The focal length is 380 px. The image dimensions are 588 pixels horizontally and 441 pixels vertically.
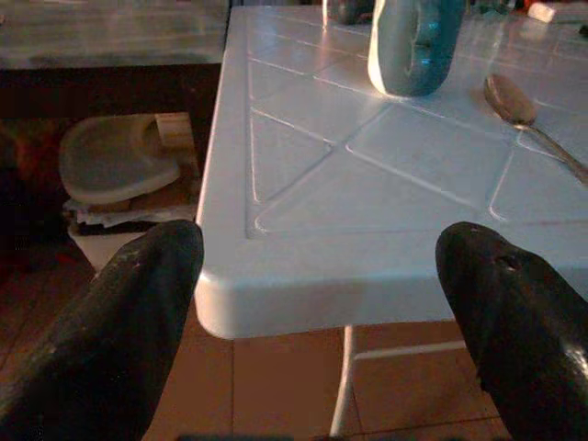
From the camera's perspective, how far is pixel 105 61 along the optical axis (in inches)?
18.43

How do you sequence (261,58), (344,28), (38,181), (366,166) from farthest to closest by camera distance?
(38,181) → (344,28) → (261,58) → (366,166)

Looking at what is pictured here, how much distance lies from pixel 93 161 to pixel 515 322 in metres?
1.06

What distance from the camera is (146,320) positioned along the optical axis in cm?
6.8

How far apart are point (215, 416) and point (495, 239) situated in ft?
2.82

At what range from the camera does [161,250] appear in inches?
3.10

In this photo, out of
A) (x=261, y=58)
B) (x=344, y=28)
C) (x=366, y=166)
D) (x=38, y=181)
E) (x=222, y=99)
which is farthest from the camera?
(x=38, y=181)

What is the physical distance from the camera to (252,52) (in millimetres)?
452

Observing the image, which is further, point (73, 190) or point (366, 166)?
point (73, 190)

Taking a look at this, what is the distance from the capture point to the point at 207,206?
21.6cm

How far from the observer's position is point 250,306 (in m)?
0.18

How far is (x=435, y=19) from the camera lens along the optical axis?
0.954 feet

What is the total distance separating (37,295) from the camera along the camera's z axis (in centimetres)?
100.2

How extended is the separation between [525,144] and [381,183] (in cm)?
13.1

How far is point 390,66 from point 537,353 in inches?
12.51

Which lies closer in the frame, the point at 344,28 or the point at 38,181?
the point at 344,28

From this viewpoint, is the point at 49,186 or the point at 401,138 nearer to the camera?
the point at 401,138

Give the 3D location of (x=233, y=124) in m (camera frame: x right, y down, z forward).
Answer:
(-0.050, -0.077, 0.303)

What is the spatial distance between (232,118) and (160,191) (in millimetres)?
709

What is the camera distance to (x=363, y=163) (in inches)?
10.26

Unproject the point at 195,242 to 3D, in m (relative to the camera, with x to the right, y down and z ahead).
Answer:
(-0.026, 0.006, 0.096)

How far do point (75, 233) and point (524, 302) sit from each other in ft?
3.35

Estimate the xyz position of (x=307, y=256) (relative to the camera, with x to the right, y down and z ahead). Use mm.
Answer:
(6, 19, 190)
